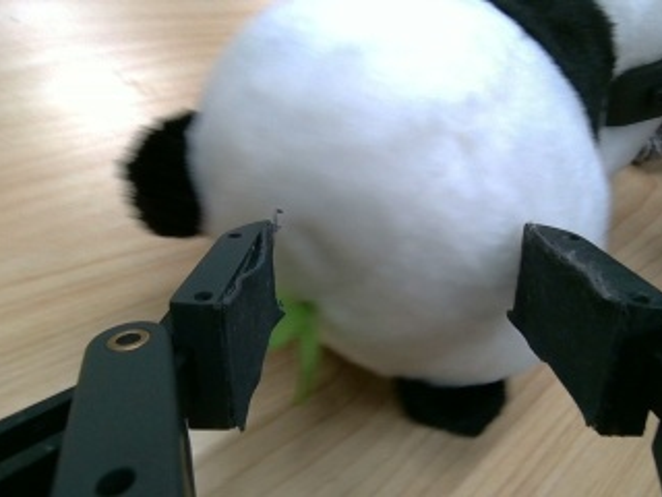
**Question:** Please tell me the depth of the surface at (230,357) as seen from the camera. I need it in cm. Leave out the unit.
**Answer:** 7.3

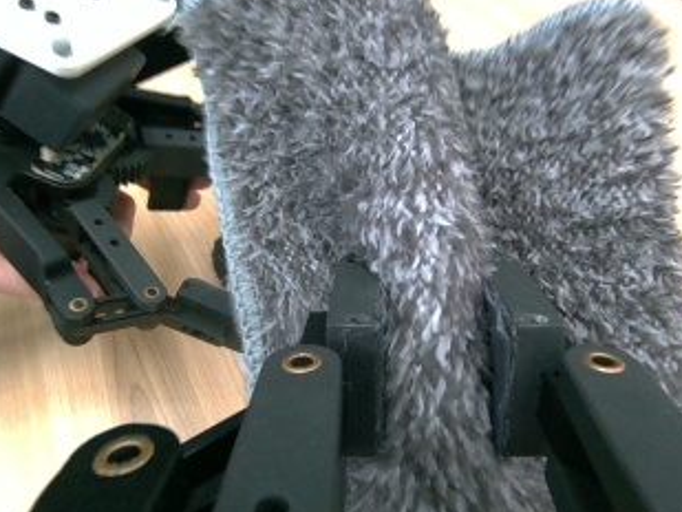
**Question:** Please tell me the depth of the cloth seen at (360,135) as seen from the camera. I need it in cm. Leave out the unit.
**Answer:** 9.3

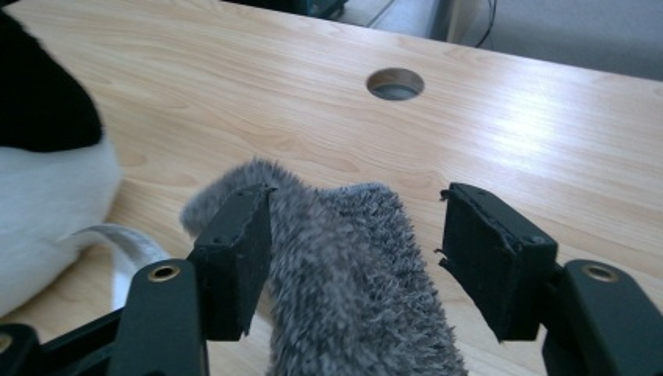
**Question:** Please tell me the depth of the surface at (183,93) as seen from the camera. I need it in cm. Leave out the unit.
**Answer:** 30.3

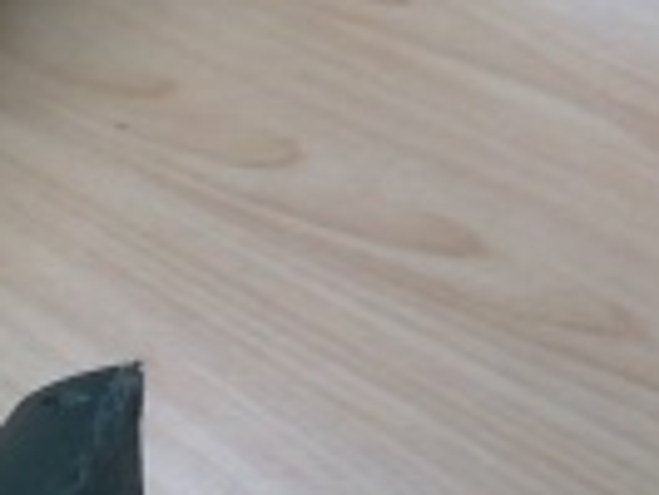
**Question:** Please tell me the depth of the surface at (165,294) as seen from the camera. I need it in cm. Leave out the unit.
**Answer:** 21.9

